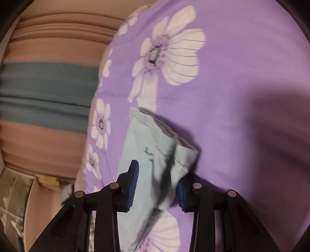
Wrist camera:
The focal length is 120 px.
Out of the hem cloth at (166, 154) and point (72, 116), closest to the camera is the hem cloth at (166, 154).
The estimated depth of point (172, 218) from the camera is 110 millimetres.
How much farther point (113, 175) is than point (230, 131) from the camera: 289 millimetres.
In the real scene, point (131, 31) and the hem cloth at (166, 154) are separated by 493 millimetres, point to point.
